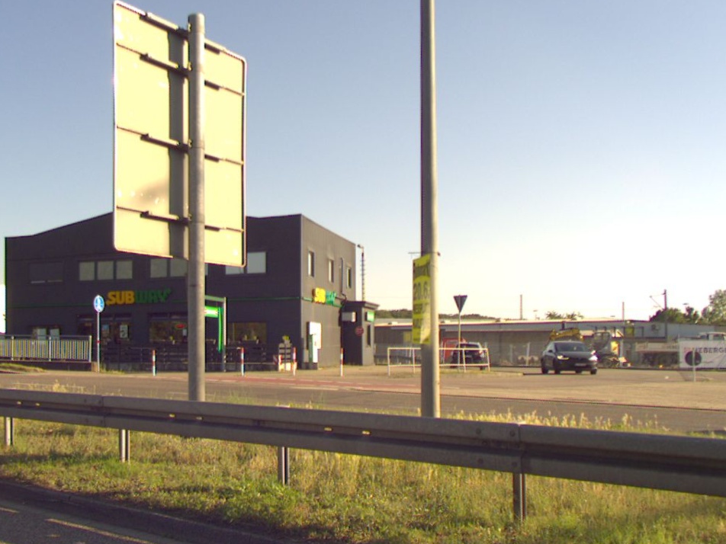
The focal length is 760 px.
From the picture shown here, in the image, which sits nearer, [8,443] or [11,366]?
[8,443]

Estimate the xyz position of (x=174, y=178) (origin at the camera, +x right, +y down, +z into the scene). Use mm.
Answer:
(-2495, -1206, 9905)

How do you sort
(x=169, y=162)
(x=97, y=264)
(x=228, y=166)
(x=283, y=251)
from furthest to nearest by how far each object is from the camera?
(x=97, y=264) > (x=283, y=251) > (x=228, y=166) > (x=169, y=162)

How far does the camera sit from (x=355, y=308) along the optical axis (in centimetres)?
4372

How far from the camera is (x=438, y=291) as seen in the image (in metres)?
8.22

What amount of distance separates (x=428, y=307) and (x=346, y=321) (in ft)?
116

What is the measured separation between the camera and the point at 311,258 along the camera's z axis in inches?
1529

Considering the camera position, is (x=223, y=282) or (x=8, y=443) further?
(x=223, y=282)

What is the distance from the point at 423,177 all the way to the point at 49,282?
36646 mm

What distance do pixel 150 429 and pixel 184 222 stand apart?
4020mm

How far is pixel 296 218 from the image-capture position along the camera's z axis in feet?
122

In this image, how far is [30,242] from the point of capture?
4095cm

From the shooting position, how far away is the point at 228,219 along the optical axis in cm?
1088

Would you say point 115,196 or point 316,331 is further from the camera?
point 316,331

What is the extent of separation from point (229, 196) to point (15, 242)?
1376 inches

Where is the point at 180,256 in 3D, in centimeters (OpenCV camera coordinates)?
(-242, -21, 988)

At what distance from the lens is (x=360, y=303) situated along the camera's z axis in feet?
143

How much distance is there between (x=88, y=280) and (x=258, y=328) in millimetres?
10107

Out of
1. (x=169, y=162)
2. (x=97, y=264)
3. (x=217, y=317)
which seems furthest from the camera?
(x=97, y=264)

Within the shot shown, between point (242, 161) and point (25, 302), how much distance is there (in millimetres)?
34063

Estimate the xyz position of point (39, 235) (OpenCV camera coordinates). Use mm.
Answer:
(-18038, -2036, 40650)

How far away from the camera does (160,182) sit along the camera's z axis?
9.67m

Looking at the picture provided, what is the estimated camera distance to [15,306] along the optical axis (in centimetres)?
4086
